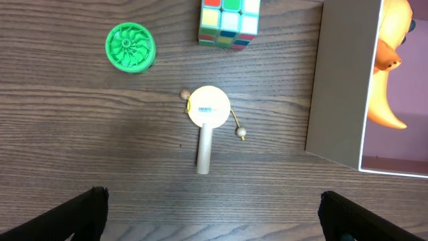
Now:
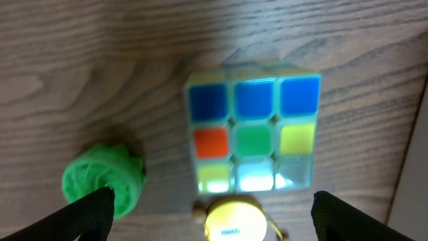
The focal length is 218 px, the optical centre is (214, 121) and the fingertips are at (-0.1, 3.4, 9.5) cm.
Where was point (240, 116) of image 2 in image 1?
out of view
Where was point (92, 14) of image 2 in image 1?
out of view
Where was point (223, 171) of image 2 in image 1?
[215, 14]
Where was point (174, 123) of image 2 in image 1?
[184, 27]
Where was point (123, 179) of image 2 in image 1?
[148, 40]
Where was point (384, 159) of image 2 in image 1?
[303, 77]
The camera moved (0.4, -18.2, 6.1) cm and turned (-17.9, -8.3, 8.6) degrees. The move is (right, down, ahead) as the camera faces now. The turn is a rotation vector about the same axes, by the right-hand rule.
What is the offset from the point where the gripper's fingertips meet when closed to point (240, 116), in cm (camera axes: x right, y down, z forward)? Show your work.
Match in image 1: out of view, so can't triangulate
Depth by eye ~ 9.1 cm
Right of the camera = (x - centre x) * depth / focal length = (240 - 214) * 9.1 / 218 = 1.1 cm
Down from the camera = (y - centre y) * depth / focal length = (116 - 121) * 9.1 / 218 = -0.2 cm
From the fingertips = (right, down, depth) - fingertips = (1.1, -0.2, 9.1) - (-0.1, 3.4, 9.5) = (1.2, -3.6, -0.4) cm
If I closed now, would that point be between the fingertips? no
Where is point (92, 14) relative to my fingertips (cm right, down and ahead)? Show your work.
Match in image 1: out of view, so can't triangulate
Depth by eye ~ 12.9 cm
Right of the camera = (x - centre x) * depth / focal length = (92 - 214) * 12.9 / 218 = -7.2 cm
Down from the camera = (y - centre y) * depth / focal length = (14 - 121) * 12.9 / 218 = -6.3 cm
From the fingertips = (right, down, depth) - fingertips = (-7.2, -6.3, 12.9) - (-0.1, 3.4, 9.5) = (-7.1, -9.7, 3.4) cm
If I closed now, would that point be between the fingertips? no
